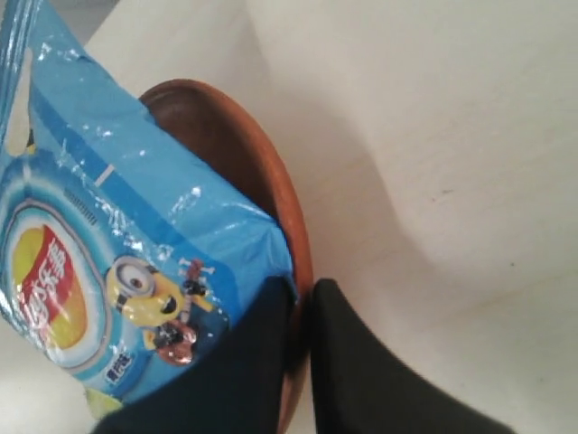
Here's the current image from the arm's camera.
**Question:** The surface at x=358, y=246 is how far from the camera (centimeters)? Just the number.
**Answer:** 14.3

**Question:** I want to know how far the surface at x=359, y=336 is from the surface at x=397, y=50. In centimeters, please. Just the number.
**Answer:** 9.0

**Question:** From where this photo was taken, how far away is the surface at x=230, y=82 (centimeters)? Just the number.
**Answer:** 18.1

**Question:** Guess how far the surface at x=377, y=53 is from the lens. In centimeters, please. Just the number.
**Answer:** 14.1

